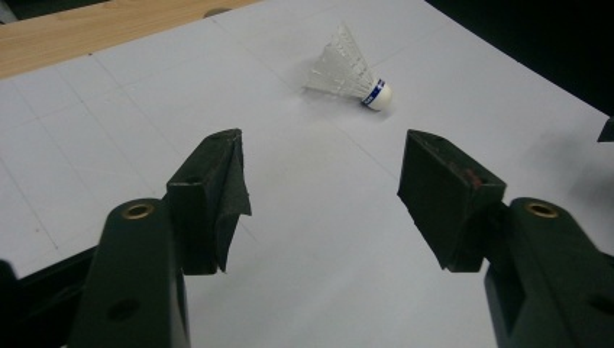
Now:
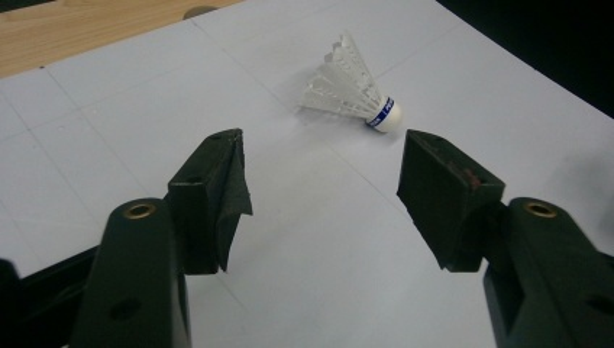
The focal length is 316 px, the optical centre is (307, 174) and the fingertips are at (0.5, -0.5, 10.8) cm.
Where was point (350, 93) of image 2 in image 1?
[347, 76]
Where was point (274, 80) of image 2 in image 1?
[282, 67]
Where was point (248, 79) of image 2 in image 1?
[259, 66]
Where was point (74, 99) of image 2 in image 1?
[116, 79]
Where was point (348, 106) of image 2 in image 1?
[346, 87]
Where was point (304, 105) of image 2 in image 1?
[307, 85]
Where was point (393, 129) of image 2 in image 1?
[383, 106]
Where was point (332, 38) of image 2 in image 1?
[333, 32]
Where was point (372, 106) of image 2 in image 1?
[366, 87]
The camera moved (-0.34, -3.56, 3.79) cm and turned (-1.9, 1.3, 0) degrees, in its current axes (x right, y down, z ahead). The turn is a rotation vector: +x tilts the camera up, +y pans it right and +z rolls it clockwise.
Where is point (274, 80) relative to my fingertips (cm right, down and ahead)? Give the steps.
In image 1: (282, 67)
Lens distortion: small
Corrected for the turn = (282, 67) rotated by (1.9, -1.3, 0) degrees = (274, 55)
Disparity in y = 55 − 80 = -25 px
Pixels from centre = 55 − 174 = -119 px
Depth = (focal length × move down − pixels from centre × move ahead) / disparity = (316 × (-3.56) − (-119) × 3.79) / (-25) = (-1124.96 − (-451.01)) / (-25) = -673.95 / (-25) = 27.0 cm
Right of the camera = (x − centre x) × depth / focal length = (274 − 307) × 27.0 / 316 = -2.8 cm
Down from the camera = (y − centre y) × depth / focal length = (80 − 174) × 27.0 / 316 = -8.0 cm
Offset = (right, down, depth) − fingertips = (-2.8, -8.0, 27.0) − (0.5, -0.5, 10.8) = (-3.3, -7.5, 16.2) cm
Between the fingers? no
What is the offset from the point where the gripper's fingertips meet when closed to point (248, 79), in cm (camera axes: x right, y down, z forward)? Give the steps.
In image 1: (259, 66)
Lens distortion: small
Corrected for the turn = (259, 66) rotated by (1.9, -1.3, 0) degrees = (251, 54)
Disparity in y = 54 − 79 = -25 px
Pixels from centre = 54 − 174 = -120 px
Depth = (focal length × move down − pixels from centre × move ahead) / disparity = (316 × (-3.56) − (-120) × 3.79) / (-25) = (-1124.96 − (-454.8)) / (-25) = -670.16 / (-25) = 26.8 cm
Right of the camera = (x − centre x) × depth / focal length = (248 − 307) × 26.8 / 316 = -5.0 cm
Down from the camera = (y − centre y) × depth / focal length = (79 − 174) × 26.8 / 316 = -8.1 cm
Offset = (right, down, depth) − fingertips = (-5.0, -8.1, 26.8) − (0.5, -0.5, 10.8) = (-5.5, -7.6, 16.0) cm
Between the fingers? no
